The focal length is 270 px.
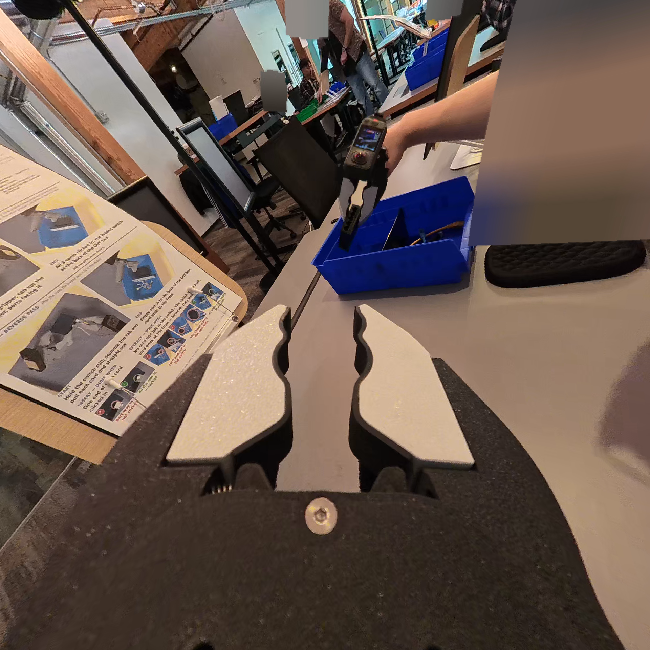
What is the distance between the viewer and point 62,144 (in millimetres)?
3399

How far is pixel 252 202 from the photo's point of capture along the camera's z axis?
1.09 metres

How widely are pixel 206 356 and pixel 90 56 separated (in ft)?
20.93

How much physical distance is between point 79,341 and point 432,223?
0.67m

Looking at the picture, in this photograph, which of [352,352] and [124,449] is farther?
[352,352]

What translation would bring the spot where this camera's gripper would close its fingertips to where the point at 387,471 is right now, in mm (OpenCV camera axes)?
(15, 40, -85)

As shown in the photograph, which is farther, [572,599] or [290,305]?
[290,305]

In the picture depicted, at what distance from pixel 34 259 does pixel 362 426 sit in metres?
0.51

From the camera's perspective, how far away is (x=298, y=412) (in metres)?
0.46

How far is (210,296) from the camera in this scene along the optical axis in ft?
1.61

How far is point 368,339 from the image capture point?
103mm

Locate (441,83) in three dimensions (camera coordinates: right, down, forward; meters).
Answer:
(0.275, -0.570, 0.642)

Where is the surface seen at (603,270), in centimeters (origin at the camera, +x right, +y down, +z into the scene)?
(37.4, -7.3, 36.6)

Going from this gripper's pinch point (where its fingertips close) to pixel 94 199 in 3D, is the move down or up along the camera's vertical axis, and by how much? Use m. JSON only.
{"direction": "up", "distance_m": 0.192}

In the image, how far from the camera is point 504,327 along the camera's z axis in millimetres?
392

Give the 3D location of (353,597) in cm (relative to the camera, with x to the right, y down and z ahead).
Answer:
(0.4, 4.0, 4.1)

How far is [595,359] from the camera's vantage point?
0.32 meters

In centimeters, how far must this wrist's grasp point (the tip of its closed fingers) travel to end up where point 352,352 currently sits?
36.0

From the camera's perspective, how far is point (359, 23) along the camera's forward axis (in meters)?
3.97

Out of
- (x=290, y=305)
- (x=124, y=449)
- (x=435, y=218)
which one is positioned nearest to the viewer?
(x=124, y=449)

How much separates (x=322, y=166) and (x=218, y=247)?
325.2 centimetres

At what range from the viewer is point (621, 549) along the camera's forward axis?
0.22m

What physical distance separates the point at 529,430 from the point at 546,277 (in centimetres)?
23.3

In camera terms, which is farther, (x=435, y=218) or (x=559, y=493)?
(x=435, y=218)

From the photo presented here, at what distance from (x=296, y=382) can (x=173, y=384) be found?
440mm

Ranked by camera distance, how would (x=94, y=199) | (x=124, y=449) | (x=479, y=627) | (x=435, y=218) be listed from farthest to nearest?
(x=435, y=218) > (x=94, y=199) > (x=124, y=449) > (x=479, y=627)

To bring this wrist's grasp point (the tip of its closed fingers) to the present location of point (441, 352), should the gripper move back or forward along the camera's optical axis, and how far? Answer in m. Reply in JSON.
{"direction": "forward", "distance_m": 0.269}
